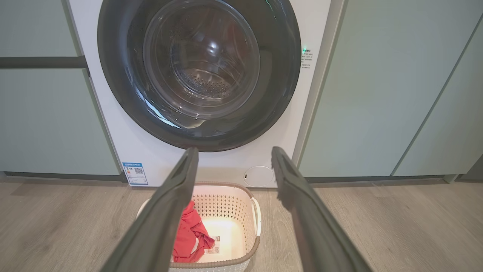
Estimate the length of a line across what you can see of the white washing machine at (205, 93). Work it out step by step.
Actual span: about 59.2 cm
Endpoints: (96, 93), (308, 93)
Span in the image = 308 - 96 = 212 px
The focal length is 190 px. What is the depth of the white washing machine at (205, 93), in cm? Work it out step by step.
Depth = focal length * actual span / span in the image = 190 * 59.2 / 212 = 53.1 cm
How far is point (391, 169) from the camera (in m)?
0.745
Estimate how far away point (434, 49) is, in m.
0.494
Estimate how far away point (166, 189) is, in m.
0.078
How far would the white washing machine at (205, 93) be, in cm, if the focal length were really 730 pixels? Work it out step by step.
Depth = focal length * actual span / span in the image = 730 * 59.2 / 212 = 203.8 cm
